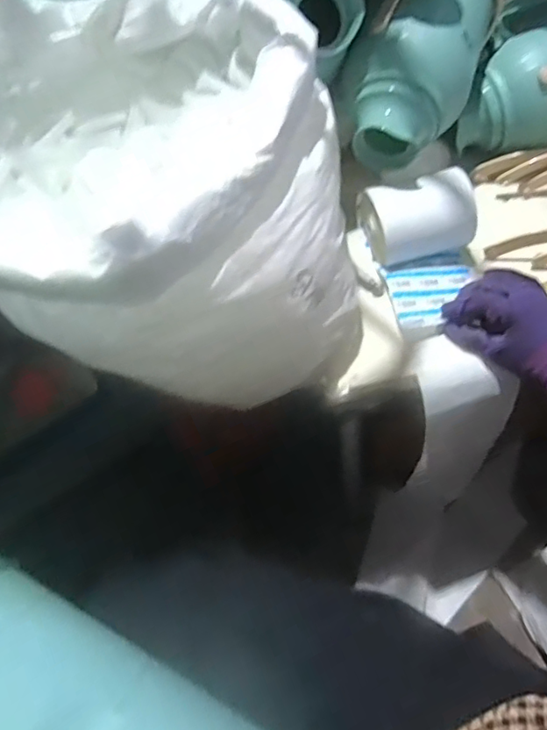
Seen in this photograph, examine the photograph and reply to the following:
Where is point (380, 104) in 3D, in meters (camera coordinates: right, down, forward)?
(0.117, -0.282, 0.562)

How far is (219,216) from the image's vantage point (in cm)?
39.6

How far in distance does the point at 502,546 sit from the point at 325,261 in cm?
66.0

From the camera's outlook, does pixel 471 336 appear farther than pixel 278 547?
No

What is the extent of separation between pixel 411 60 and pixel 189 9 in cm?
23.1

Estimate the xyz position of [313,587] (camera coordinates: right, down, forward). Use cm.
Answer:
(3.8, 20.3, 51.2)

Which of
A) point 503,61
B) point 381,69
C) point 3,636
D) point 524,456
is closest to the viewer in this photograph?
point 3,636

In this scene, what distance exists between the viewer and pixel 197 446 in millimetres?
690

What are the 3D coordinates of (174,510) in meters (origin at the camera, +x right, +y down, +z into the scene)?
(-0.115, 0.169, 0.657)

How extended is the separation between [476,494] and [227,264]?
700 millimetres

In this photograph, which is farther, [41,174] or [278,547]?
[278,547]

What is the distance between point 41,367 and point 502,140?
24.34 inches

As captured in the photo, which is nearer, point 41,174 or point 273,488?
point 41,174

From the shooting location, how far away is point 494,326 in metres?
0.535

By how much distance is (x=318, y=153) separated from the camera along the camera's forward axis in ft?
1.576

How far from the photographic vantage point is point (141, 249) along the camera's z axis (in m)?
0.368

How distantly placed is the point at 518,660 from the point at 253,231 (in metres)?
0.452

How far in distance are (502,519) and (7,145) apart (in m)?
0.888

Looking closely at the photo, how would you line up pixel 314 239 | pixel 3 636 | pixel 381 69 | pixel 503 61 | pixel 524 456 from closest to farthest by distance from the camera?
pixel 3 636, pixel 314 239, pixel 381 69, pixel 503 61, pixel 524 456

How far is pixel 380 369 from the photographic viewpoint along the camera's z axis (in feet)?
1.899

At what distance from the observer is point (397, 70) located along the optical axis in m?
0.549

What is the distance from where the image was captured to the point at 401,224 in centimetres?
57.9

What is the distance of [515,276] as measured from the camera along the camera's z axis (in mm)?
569
